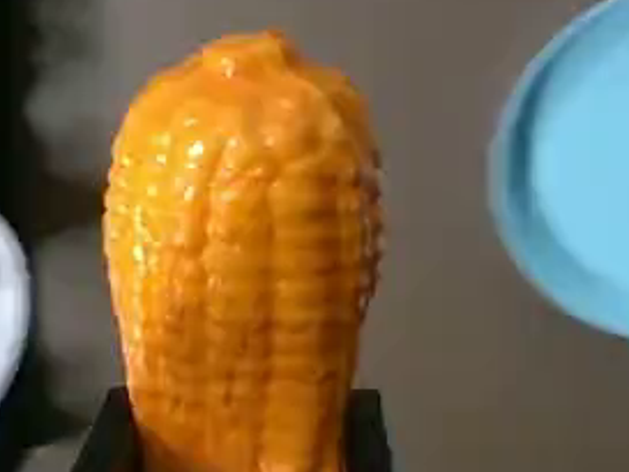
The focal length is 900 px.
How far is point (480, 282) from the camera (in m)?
0.453
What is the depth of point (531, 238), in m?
0.430
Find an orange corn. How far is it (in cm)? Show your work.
Pixel: (240, 199)
Opposite edges: (123, 349), (355, 349)
Size in pixels = 355 - 123 = 232 px
True size ~ 3.6 cm
Depth = focal length * true size / size in pixels = 900 * 3.6 / 232 = 14.0 cm
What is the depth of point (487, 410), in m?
0.483
